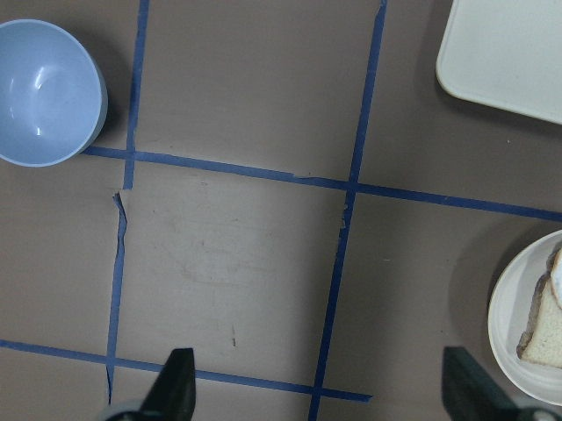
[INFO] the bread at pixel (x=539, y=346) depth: 0.44 m.
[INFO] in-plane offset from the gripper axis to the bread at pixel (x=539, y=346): Right by 0.26 m, down by 0.12 m.
